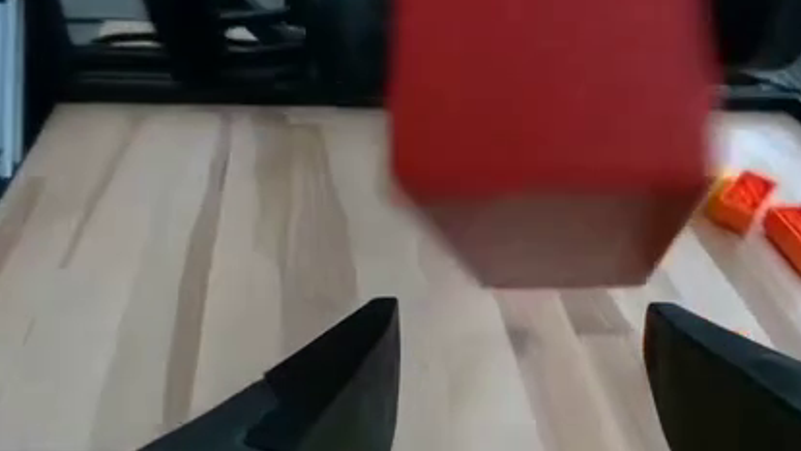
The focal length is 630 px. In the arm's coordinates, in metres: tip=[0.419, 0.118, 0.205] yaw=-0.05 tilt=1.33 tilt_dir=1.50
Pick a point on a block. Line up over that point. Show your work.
Block: at (548, 60)
Where the gripper would land: (533, 321)
Gap right in the image: about -0.008 m (measured parallel to the ground, though from here the point appears right of the landing spot)
Gap up in the image: about -0.016 m (measured parallel to the ground, though from here the point appears above the landing spot)
Image right, in the arm's axes = (cos(yaw), sin(yaw)) = (cos(-0.05), sin(-0.05)) = (0.999, -0.050)
Image up, in the arm's axes = (-sin(yaw), cos(yaw)) = (0.050, 0.999)
Move = gap right * image right + gap up * image up = -0.008 * (0.999, -0.050) + (-0.016) * (0.050, 0.999) = (-0.009, -0.016) m
Goal = tip + move = (0.419, 0.118) + (-0.009, -0.016) = (0.410, 0.102) m
Distance to move = sqrt((-0.009)^2 + (-0.016)^2) = 0.018 m
Lined up already (within 0.02 m)? 0.018 < 0.02, so yes
